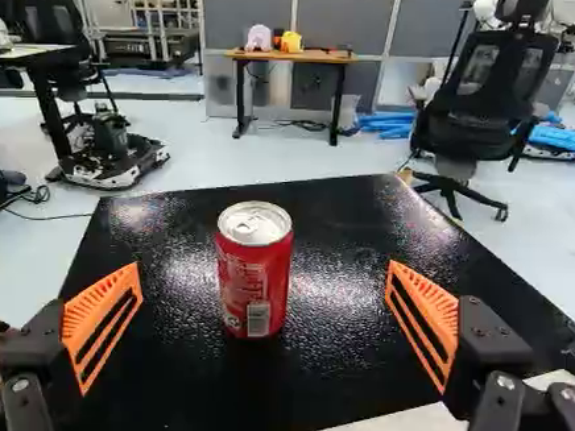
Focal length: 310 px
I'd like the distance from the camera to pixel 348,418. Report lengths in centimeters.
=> About 22.6 centimetres
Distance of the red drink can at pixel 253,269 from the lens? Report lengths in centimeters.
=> About 22.0 centimetres
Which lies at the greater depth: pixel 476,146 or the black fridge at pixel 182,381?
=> Pixel 476,146
